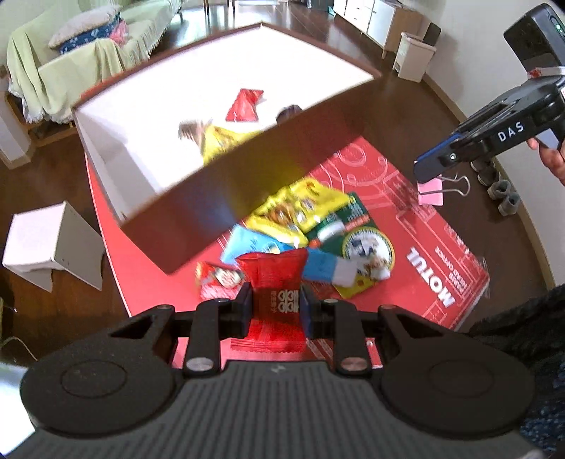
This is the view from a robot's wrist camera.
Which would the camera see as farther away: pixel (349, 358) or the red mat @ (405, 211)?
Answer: The red mat @ (405, 211).
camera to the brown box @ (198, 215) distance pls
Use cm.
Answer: 23.2 cm.
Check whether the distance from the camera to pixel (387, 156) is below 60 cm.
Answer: No.
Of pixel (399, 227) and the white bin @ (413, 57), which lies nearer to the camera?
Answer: Pixel (399, 227).
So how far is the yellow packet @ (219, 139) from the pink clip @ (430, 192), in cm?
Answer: 27.8 cm.
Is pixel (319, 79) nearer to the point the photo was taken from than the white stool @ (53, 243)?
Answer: Yes.
